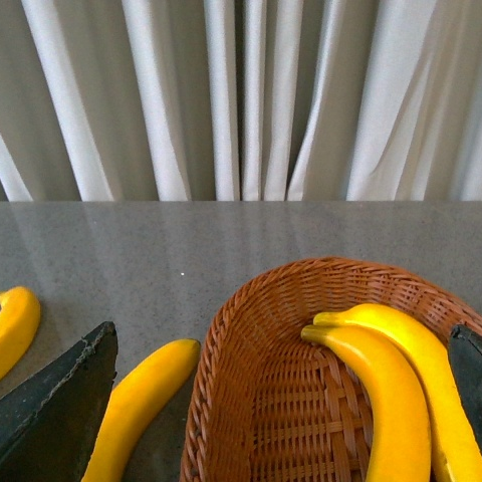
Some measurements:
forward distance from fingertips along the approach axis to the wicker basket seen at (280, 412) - 13.7 cm.
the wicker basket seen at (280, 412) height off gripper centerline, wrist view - Down by 21.0 cm.
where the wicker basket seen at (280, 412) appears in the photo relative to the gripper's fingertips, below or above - Below.
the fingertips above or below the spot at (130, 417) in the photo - Above.
